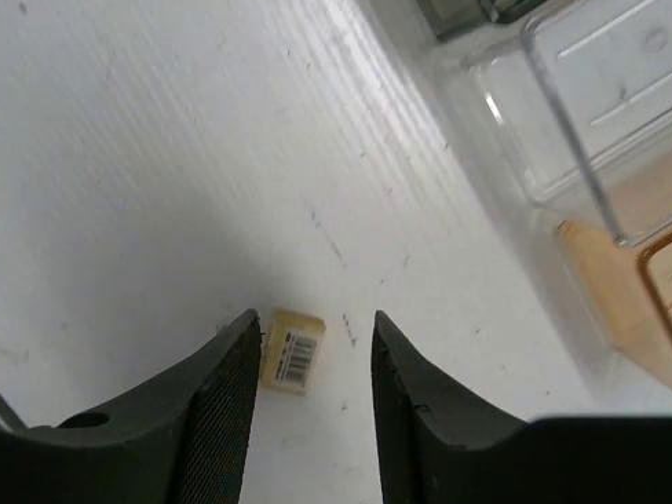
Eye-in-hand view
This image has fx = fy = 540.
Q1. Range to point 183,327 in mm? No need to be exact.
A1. approx. 231 mm

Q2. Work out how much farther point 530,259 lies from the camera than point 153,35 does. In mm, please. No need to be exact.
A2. approx. 35 mm

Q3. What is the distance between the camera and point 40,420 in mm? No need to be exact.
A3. approx. 234 mm

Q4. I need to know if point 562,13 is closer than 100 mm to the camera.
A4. no

